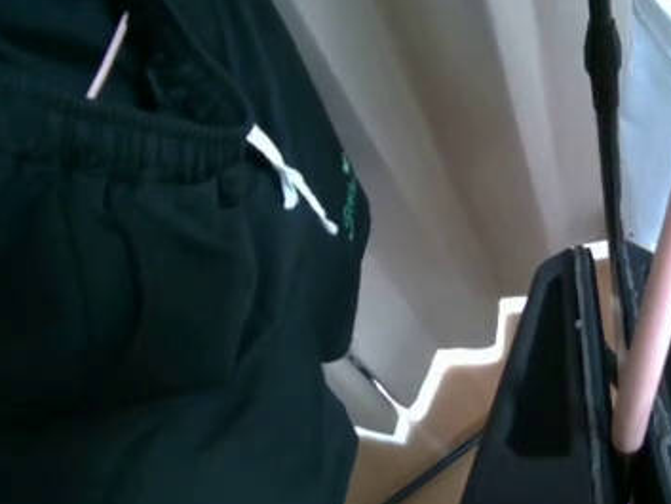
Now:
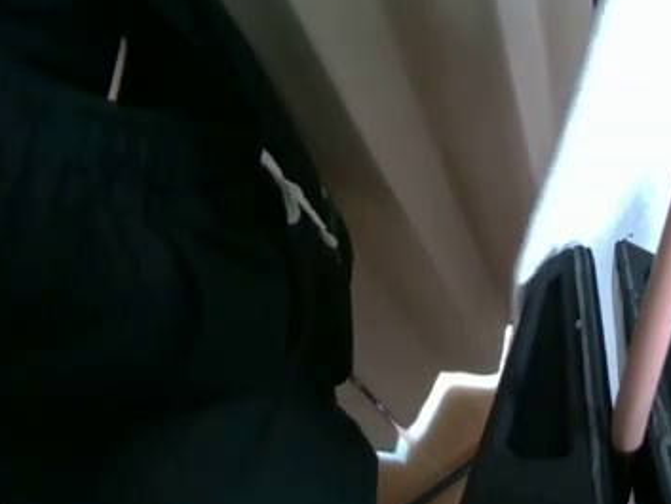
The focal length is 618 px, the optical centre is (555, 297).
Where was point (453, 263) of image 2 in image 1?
[449, 242]
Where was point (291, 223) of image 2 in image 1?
[288, 208]
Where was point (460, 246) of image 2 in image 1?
[456, 225]
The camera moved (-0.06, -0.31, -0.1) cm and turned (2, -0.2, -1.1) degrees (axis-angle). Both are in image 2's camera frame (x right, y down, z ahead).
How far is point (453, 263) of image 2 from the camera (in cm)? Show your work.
In image 1: (449, 242)
Lens distortion: small
With the camera's turn undone = (449, 242) rotated by (-2, 0.2, 1.1) degrees = (452, 262)
Parallax in x = 452 - 453 = -1 px, too small to triangulate
Estimated depth ~ 106.3 cm
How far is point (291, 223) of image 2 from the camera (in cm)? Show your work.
In image 1: (288, 208)
Lens distortion: small
With the camera's turn undone = (288, 208) rotated by (-2, 0.2, 1.1) degrees = (293, 225)
Parallax in x = 293 - 291 = 2 px, too small to triangulate
Estimated depth ~ 54.9 cm
